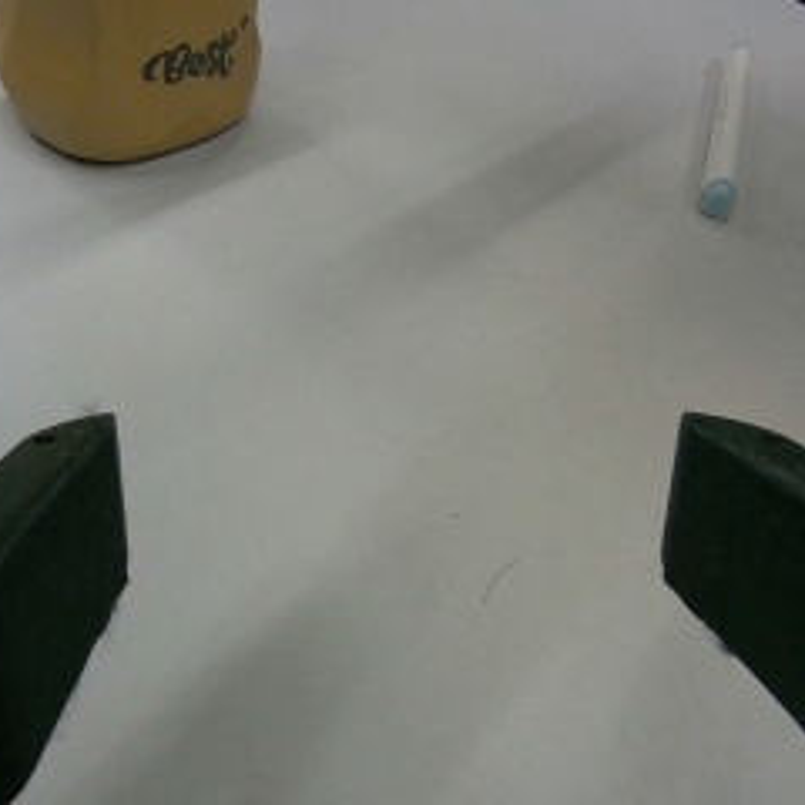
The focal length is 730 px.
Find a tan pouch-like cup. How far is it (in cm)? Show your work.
Pixel: (129, 75)
Endpoints: (5, 80), (256, 80)
Size in the image = 256 - 5 = 251 px
Actual size ~ 7.7 cm
Distance = focal length * actual size / size in the image = 730 * 7.7 / 251 = 22.4 cm
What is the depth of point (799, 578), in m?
0.077
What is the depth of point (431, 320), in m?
0.210
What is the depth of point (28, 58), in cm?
21.0
